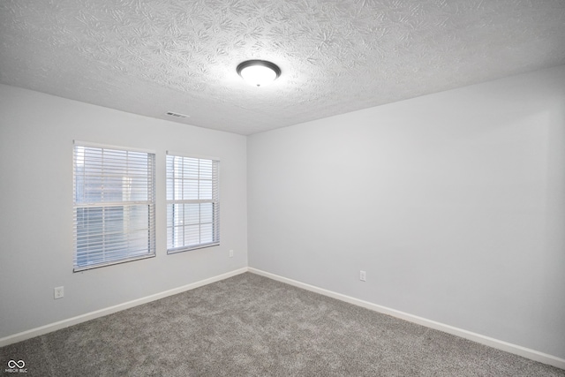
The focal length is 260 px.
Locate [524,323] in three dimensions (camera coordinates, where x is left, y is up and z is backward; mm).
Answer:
(-2116, -1180, -2293)

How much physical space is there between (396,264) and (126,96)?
3.49m

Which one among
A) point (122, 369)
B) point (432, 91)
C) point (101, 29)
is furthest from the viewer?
point (432, 91)

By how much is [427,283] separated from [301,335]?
1445 millimetres

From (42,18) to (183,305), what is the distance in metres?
3.07

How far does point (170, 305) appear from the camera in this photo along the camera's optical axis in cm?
331

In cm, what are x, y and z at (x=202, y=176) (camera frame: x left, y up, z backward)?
(127, 20, -416)

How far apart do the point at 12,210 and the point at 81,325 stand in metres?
1.37

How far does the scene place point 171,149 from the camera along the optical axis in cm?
374

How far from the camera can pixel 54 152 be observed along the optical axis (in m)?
2.77

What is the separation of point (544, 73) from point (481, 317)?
223cm

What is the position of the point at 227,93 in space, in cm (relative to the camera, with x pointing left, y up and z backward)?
(57, 98, -269)

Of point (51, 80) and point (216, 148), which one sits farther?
point (216, 148)

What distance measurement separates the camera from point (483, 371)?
6.90ft

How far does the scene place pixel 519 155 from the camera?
2322 mm

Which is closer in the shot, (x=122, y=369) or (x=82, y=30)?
(x=82, y=30)

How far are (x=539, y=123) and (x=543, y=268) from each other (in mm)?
1238

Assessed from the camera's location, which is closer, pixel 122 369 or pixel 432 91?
pixel 122 369

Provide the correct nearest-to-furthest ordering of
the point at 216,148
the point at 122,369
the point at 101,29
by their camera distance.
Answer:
the point at 101,29 < the point at 122,369 < the point at 216,148

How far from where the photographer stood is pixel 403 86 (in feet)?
8.46

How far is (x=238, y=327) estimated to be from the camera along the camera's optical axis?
2.77 meters

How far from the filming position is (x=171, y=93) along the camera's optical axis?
2672 mm

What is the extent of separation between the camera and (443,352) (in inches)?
92.0
